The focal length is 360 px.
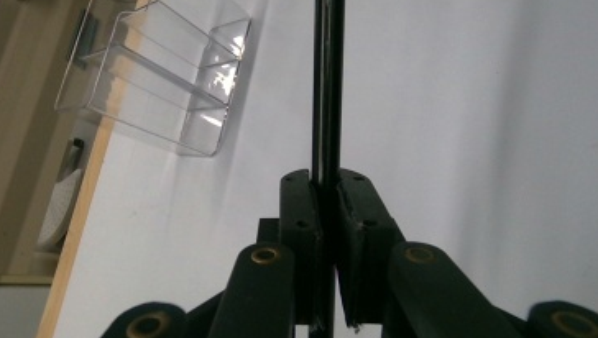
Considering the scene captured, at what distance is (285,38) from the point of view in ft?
0.896

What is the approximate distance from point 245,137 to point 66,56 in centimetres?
136.2

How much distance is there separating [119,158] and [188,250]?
16.8 centimetres

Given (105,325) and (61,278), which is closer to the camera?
(105,325)

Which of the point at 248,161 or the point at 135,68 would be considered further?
the point at 248,161

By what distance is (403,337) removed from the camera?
0.067 metres

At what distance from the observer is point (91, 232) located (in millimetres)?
374

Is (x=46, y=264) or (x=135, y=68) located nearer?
(x=135, y=68)

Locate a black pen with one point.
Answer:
(327, 81)

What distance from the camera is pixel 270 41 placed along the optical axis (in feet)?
0.927

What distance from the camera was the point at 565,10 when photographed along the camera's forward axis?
16.5 centimetres

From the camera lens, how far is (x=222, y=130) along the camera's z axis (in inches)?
11.19

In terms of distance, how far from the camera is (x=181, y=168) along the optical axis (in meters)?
0.307

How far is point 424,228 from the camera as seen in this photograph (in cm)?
17.4

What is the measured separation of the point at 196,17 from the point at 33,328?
1402 millimetres

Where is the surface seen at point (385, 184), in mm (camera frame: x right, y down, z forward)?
(46, 8, 193)

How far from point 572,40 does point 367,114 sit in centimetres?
9.8

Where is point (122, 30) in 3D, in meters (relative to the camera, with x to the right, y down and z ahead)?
(-0.109, -0.085, 0.217)
